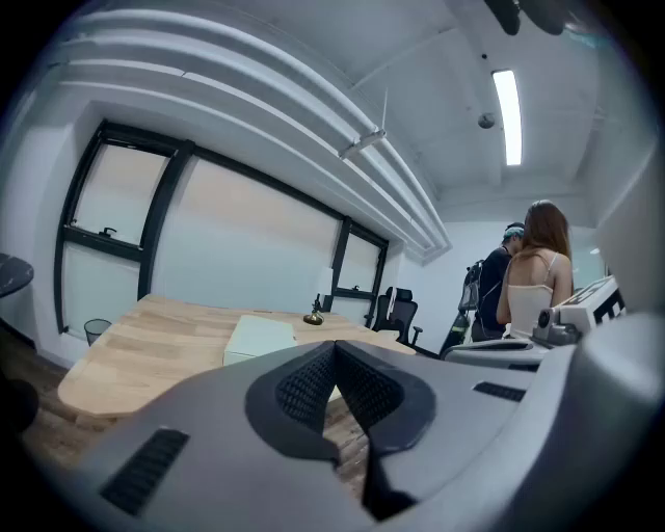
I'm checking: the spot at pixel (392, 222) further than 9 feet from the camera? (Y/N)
N
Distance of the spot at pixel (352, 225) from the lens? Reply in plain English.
The spot at pixel (352, 225) sits about 5.9 feet away.
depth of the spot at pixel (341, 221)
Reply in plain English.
Roughly 5.8 feet from the viewpoint.
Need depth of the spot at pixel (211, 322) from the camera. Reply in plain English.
It's roughly 1.9 feet from the lens.
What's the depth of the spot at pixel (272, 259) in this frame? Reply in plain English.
That's 4.4 feet.
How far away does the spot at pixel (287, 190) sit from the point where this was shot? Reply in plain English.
Roughly 4.3 feet from the viewpoint.
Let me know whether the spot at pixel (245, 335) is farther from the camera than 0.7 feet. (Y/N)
Y
